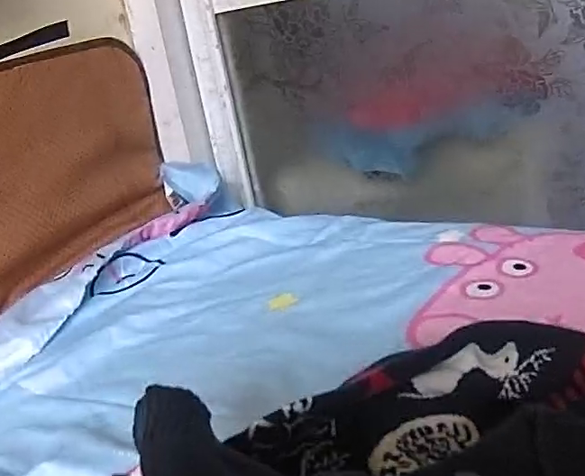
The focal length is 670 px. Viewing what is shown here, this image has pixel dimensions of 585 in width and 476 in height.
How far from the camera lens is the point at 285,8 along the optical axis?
0.692 metres

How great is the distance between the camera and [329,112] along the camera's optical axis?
716 mm

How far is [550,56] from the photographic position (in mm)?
587

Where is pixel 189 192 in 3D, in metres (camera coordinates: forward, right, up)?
(0.691, -0.105, 0.048)

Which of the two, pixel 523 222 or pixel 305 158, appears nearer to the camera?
pixel 523 222

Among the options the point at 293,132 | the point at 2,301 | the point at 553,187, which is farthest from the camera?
the point at 293,132

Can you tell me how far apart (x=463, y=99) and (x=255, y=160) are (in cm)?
25.6

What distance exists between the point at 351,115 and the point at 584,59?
249 mm

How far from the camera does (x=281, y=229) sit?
2.056ft

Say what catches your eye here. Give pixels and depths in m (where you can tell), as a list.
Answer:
- brown cushion (15, 199): 0.568 m
- navy knitted sweater (430, 425)
- light blue cartoon bedsheet (150, 343): 0.487 m

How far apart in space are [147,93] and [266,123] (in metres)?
0.137

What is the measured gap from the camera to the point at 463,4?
60.8 centimetres

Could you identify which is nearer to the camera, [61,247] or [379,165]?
[61,247]

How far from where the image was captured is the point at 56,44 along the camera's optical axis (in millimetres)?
642

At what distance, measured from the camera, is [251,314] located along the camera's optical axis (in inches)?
19.61

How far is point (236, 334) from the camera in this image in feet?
1.561

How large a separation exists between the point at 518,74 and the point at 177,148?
376 mm

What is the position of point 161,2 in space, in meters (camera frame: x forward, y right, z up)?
(0.711, -0.143, 0.264)
